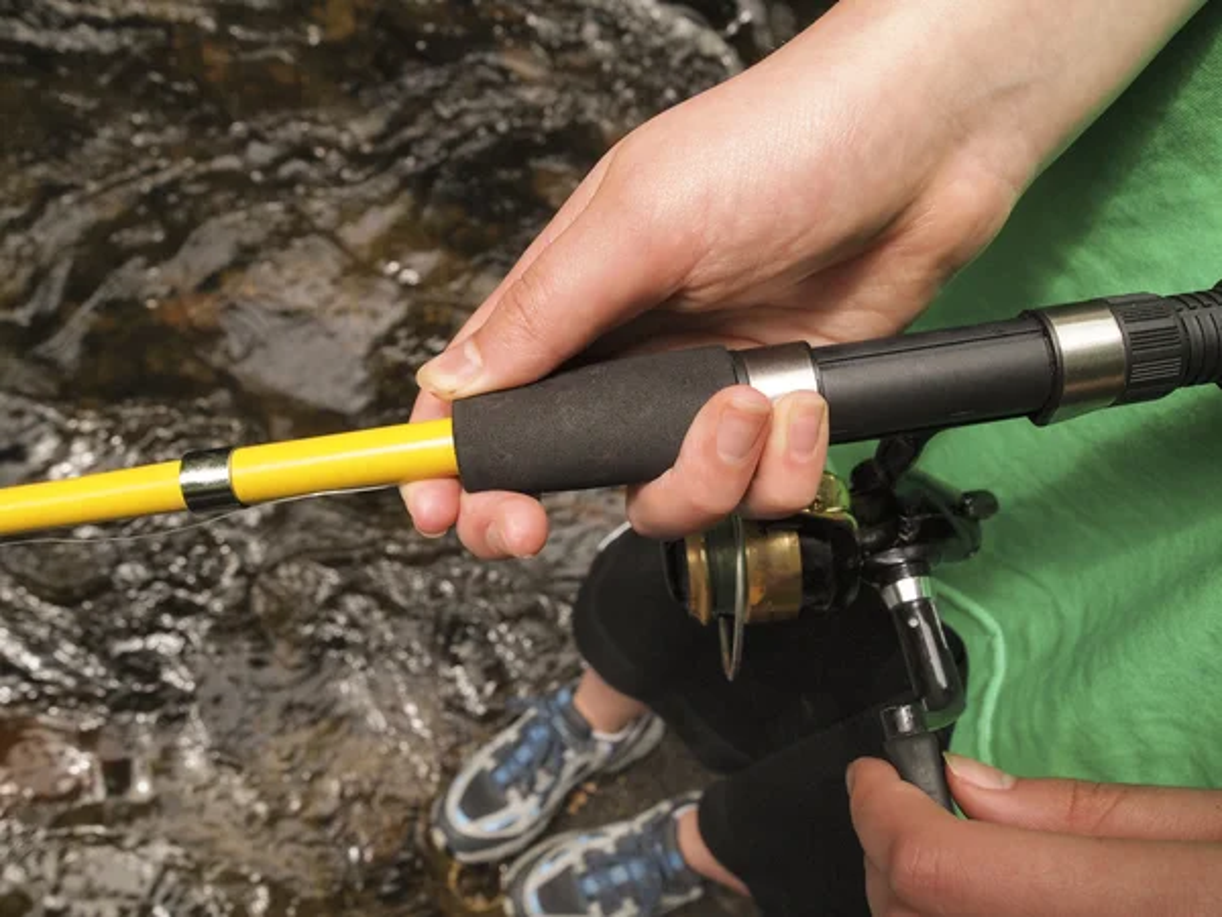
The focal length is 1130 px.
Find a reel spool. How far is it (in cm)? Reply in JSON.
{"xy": [768, 569], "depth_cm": 32.6}
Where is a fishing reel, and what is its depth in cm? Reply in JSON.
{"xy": [836, 573], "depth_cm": 33.3}
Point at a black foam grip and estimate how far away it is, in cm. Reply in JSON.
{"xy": [587, 422], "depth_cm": 29.6}
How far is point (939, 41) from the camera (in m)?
0.322
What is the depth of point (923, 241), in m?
0.355
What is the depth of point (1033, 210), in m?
0.359
